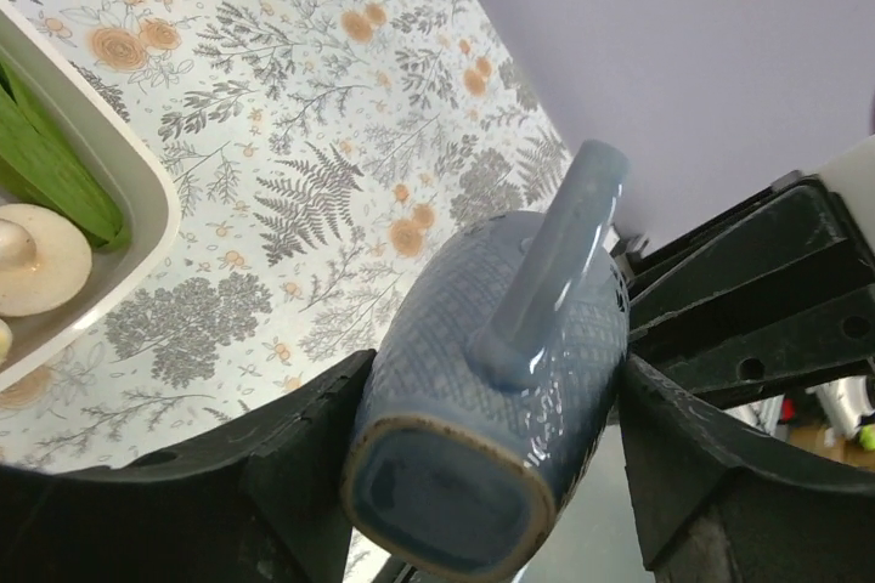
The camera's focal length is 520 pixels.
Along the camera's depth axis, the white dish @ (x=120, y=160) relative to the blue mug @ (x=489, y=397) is farther.
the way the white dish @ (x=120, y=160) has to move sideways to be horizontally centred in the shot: right.
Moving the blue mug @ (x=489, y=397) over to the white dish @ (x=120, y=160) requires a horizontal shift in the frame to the left.
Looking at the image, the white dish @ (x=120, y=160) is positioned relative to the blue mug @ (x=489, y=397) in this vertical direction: up.
